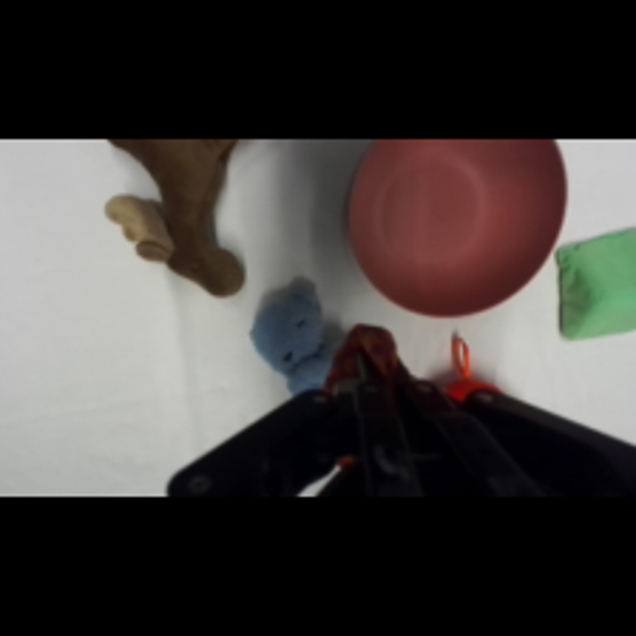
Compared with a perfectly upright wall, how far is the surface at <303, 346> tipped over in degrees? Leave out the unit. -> 65
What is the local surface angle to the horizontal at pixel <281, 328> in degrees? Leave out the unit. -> 28
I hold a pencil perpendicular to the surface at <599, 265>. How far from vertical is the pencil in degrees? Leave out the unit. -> 45
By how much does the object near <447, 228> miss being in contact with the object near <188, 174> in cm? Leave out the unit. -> 9.8
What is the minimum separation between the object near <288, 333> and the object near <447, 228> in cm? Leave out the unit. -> 5.2
